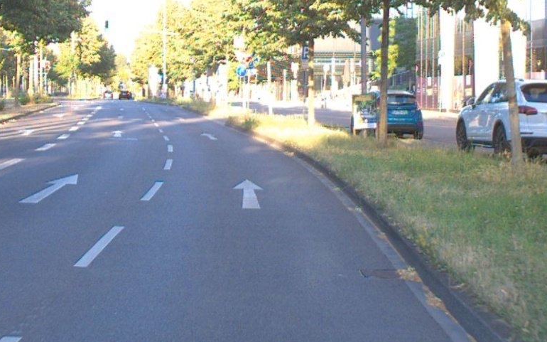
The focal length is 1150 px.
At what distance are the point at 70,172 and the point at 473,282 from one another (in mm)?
12496

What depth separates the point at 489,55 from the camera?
59871 millimetres

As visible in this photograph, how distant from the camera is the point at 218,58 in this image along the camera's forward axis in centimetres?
7443

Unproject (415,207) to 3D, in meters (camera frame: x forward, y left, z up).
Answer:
(13.15, -1.60, -0.39)

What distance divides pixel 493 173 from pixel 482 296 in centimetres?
872

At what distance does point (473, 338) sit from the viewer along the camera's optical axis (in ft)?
25.2

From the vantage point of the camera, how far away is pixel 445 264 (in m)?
9.76

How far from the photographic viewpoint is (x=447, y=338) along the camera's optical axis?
7.70 meters

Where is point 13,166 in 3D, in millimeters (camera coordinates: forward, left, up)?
(21650, 4934, 86)

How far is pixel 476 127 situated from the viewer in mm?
25900

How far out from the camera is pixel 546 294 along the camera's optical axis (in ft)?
26.3

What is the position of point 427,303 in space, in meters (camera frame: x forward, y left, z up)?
(8.95, -1.17, -0.96)

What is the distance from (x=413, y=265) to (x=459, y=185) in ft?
21.0

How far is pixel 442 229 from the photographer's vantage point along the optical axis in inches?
448

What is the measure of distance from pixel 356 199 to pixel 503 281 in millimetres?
8297

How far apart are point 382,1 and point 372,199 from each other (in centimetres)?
1274

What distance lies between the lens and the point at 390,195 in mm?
14815
